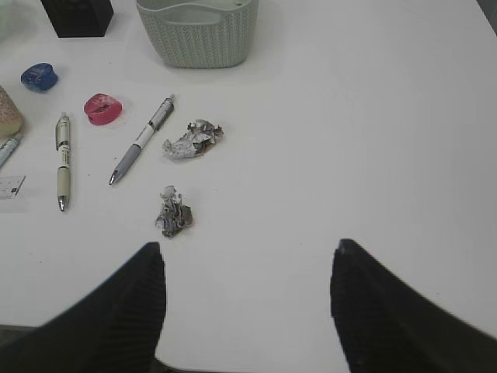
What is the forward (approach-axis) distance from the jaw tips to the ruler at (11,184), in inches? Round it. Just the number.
10
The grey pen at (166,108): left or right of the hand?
left
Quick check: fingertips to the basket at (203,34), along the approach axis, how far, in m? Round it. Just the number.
0.40
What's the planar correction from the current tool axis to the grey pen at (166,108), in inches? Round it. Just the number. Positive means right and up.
(-4, -2)
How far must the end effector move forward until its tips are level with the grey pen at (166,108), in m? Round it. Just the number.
0.37
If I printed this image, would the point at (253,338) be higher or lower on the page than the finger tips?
lower
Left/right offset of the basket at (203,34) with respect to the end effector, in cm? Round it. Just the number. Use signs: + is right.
-5
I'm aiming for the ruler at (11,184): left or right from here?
left
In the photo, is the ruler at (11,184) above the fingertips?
yes
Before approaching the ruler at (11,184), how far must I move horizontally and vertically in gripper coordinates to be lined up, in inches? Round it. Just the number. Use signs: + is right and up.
(-9, -4)
